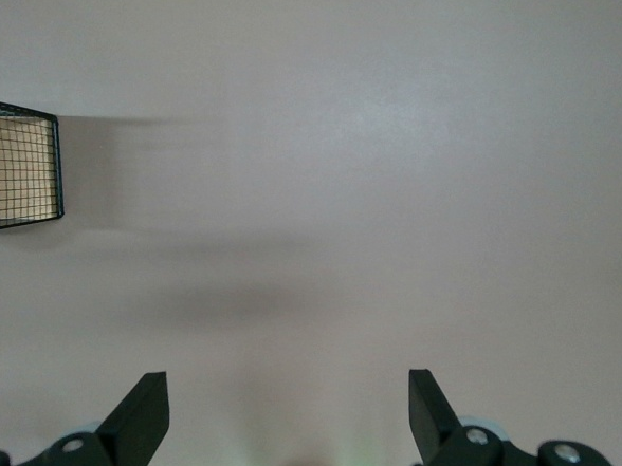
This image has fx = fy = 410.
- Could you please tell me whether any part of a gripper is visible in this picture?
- Yes, two gripper fingers are visible.
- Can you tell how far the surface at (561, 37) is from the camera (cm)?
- 58.5 cm
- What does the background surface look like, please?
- It is a smooth, plain, pale grey surface.
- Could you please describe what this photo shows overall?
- The view is mostly a plain, pale grey surface with some soft shadows. Part of a black wire mesh container shows at the left edge, with a light tan colour visible through the mesh. Two dark gripper fingers reach in from the bottom of the picture.
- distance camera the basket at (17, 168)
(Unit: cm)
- 59.2 cm
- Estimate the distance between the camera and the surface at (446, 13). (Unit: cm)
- 58.5 cm
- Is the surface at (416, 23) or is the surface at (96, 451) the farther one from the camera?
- The surface at (416, 23)
